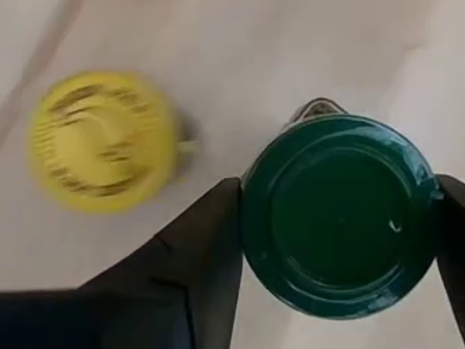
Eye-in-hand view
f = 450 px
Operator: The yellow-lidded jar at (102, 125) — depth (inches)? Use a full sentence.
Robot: The yellow-lidded jar at (102, 125) appears at a camera distance of 5.9 inches.
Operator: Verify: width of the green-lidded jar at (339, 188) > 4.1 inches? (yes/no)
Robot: no
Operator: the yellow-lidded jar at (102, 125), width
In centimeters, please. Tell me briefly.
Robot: The yellow-lidded jar at (102, 125) is approximately 4.8 centimeters in width.
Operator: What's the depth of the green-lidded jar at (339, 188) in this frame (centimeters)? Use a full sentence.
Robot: The distance from the camera to the green-lidded jar at (339, 188) is 9.5 centimeters.
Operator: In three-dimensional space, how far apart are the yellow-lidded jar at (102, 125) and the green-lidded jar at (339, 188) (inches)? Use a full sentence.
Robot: The vector from the yellow-lidded jar at (102, 125) to the green-lidded jar at (339, 188) has a length of 3.7 inches.
